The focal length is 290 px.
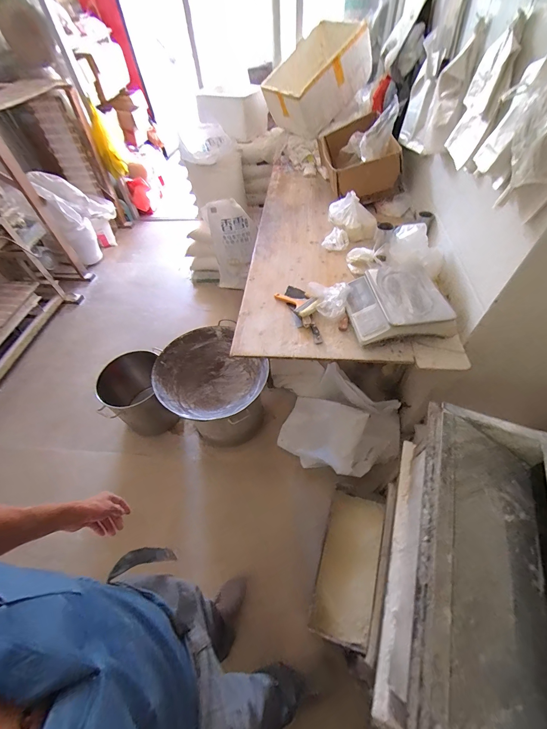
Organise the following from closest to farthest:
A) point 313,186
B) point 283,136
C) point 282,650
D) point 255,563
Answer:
point 282,650
point 255,563
point 313,186
point 283,136

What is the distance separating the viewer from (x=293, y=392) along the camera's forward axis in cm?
171.3

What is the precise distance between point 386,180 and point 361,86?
3.511 feet

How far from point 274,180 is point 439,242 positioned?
4.235 feet

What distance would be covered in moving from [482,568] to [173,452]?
1.41 metres

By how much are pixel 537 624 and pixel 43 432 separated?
2197 millimetres

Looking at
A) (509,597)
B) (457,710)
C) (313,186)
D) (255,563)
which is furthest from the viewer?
(313,186)

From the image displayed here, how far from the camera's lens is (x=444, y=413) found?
73.3 centimetres

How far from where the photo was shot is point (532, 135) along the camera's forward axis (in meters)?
0.64

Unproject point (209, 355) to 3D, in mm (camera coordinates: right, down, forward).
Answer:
(-332, -46, 1515)

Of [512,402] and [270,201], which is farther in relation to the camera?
[270,201]

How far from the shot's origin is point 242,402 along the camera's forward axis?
1323 millimetres

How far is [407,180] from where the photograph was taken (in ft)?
5.34

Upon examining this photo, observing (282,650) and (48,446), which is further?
(48,446)

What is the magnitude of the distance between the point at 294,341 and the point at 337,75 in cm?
204.5

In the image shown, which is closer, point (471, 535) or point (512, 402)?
point (471, 535)

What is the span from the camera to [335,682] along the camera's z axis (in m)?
1.06

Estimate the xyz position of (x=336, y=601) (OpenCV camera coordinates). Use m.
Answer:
(0.242, 0.912, 1.127)

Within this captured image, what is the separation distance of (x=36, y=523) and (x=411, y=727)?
73.6 centimetres

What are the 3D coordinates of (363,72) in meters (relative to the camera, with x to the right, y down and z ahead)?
(0.631, -2.041, 2.052)

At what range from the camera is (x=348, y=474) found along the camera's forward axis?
4.462ft

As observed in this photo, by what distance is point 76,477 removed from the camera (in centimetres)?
158.9

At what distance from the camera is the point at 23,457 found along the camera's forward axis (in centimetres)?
164.4
